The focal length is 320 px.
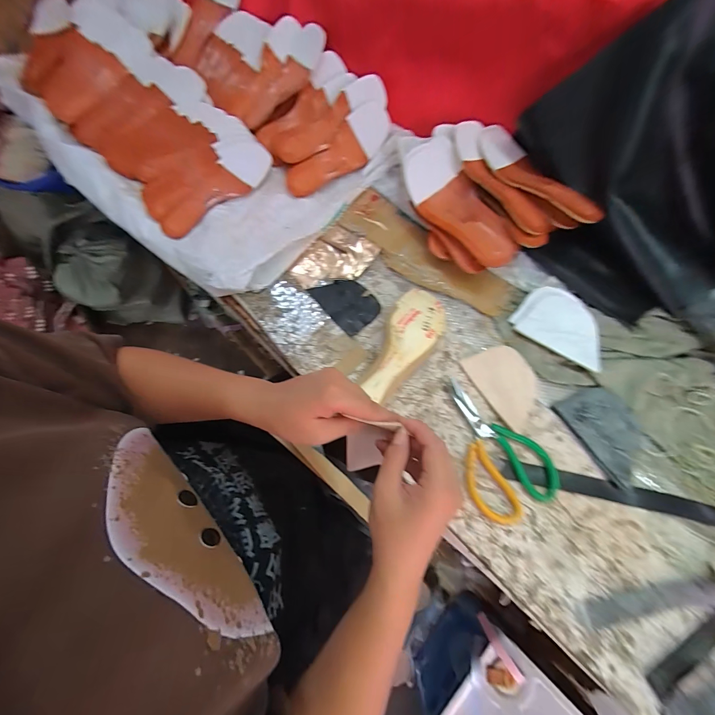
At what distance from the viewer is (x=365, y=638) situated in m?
0.274

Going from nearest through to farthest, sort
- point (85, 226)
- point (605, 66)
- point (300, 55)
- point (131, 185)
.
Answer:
point (605, 66) < point (131, 185) < point (300, 55) < point (85, 226)

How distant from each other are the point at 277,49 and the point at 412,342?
757 millimetres

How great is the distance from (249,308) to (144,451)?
0.287m

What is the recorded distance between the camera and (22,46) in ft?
2.357

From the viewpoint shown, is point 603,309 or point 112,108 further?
point 112,108

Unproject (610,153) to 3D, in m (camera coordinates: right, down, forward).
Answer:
(0.379, -0.307, 0.481)

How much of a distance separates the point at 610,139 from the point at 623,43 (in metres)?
0.107

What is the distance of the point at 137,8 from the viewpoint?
2.484ft

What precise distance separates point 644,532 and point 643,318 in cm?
30.6

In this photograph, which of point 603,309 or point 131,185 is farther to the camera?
point 131,185

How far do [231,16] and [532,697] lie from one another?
5.184 feet

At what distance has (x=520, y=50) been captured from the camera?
50.2cm

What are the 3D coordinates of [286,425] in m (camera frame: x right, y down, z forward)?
(-0.067, 0.063, 0.299)

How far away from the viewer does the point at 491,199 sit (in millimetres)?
521

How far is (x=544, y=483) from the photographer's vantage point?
16.49 inches

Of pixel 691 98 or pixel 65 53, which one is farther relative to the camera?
pixel 65 53

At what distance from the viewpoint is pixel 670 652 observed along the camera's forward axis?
0.349 meters

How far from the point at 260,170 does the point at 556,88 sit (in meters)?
0.506

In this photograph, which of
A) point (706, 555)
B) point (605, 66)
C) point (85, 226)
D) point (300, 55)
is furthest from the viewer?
point (85, 226)

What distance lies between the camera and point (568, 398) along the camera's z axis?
0.458 metres

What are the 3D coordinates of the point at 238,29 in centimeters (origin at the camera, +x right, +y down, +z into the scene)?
(-27.3, -75.2, 73.4)

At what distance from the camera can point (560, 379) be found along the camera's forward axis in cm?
47.1
